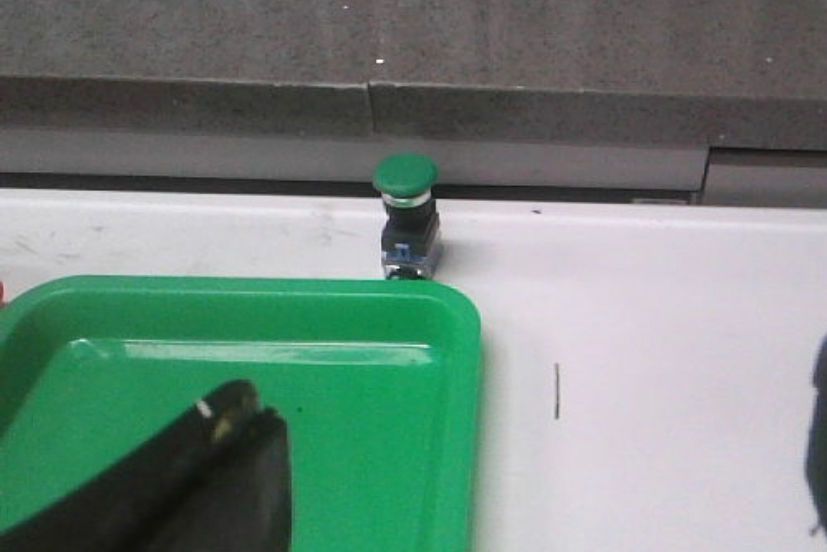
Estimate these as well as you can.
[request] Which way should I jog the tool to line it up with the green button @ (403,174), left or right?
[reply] left
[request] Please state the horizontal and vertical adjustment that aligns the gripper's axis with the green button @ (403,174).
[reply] 0.077 m left, then 0.078 m down
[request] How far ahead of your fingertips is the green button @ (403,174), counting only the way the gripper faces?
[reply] 0.357 m
